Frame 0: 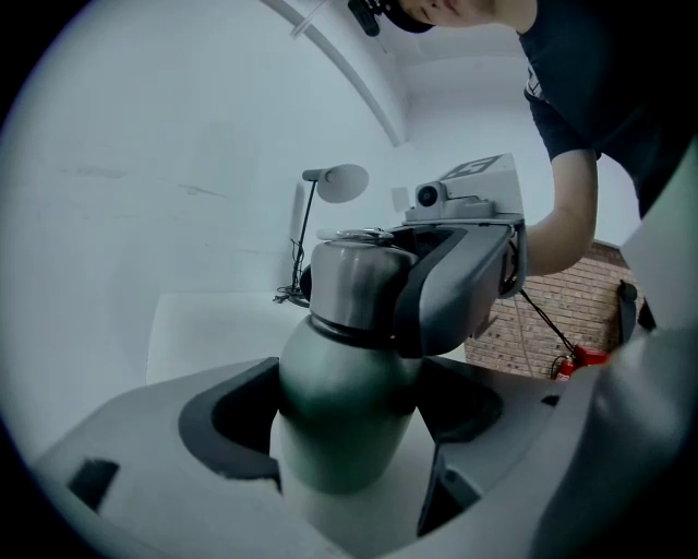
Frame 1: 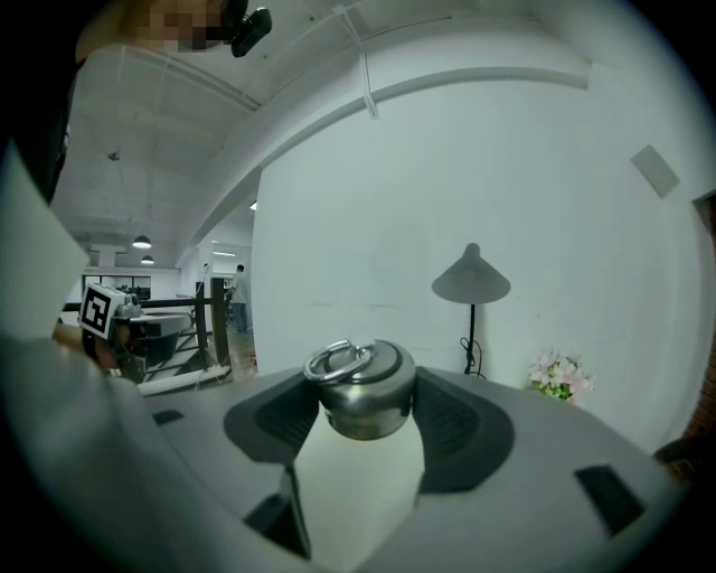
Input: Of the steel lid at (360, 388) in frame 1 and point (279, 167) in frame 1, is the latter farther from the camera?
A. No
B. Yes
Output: B. Yes
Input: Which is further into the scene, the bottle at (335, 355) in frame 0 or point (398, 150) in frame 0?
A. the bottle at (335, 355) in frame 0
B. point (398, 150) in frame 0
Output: B. point (398, 150) in frame 0
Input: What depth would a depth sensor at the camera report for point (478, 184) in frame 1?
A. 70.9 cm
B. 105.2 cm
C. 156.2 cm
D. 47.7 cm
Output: D. 47.7 cm
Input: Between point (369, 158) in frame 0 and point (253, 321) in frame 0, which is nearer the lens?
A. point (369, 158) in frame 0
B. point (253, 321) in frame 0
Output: B. point (253, 321) in frame 0
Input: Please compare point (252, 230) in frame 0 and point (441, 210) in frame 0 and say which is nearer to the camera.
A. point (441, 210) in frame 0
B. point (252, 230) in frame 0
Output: A. point (441, 210) in frame 0
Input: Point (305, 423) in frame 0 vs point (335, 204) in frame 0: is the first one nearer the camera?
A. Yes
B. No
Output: A. Yes
